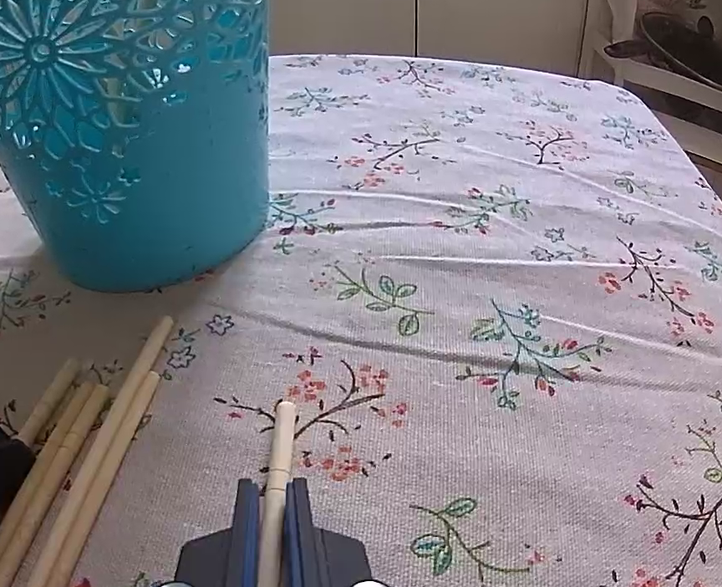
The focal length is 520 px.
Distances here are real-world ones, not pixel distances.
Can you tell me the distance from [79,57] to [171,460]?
117 millimetres

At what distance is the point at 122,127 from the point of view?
135 millimetres

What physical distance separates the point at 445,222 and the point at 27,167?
16.0 centimetres

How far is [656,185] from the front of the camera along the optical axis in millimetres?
248

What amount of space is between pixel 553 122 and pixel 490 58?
88.4cm

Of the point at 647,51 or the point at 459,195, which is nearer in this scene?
the point at 459,195

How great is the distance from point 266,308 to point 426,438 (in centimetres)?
7.1

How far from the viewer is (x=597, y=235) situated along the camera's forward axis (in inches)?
8.33

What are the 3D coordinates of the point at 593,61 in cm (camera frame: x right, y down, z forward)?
(50.7, -50.3, 93.8)

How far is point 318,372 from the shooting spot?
155mm

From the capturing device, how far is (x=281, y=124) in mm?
283

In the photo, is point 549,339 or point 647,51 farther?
point 647,51

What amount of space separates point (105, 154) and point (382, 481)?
0.125 m

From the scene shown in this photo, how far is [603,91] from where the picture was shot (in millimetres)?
335

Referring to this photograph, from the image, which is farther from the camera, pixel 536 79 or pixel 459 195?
pixel 536 79

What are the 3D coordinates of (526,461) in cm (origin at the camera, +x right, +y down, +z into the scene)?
(4.7, 4.5, 13.3)

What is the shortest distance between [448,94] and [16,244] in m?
0.268

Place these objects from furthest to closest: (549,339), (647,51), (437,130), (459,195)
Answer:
(647,51) > (437,130) > (459,195) > (549,339)

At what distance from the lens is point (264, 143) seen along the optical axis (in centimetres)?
18.9

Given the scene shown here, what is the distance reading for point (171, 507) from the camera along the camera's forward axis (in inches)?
4.73

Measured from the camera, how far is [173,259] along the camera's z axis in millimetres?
178

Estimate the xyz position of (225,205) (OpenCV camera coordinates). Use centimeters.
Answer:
(-4.8, -3.2, 17.9)

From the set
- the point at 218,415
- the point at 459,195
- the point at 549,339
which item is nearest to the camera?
the point at 218,415
